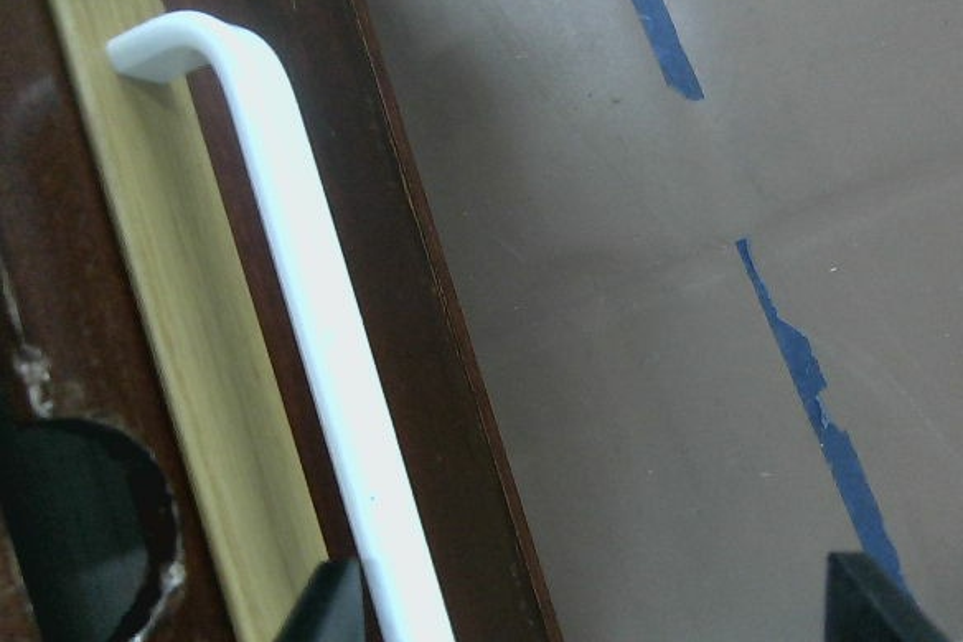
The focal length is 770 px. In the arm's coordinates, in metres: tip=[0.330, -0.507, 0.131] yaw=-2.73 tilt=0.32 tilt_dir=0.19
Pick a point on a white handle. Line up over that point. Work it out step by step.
White handle: pixel (173, 43)
Going straight down, the gripper lands at: (675, 437)
Offset right in the picture ≈ -0.071 m
Offset up in the picture ≈ 0.109 m
Picture right, in the arm's axes = (cos(yaw), sin(yaw)) = (cos(-2.73), sin(-2.73)) = (-0.916, -0.400)
Picture up, in the arm's axes = (-sin(yaw), cos(yaw)) = (0.400, -0.916)
Move = offset right · picture right + offset up · picture up = -0.071 · (-0.916, -0.400) + 0.109 · (0.400, -0.916) = (0.109, -0.071) m
Target = tip + move = (0.330, -0.507) + (0.109, -0.071) = (0.439, -0.578) m
Distance to move = √(0.109² + (-0.071)²) = 0.130 m
Lined up before moving (within 0.02 m)? 0.130 ≥ 0.02, so no
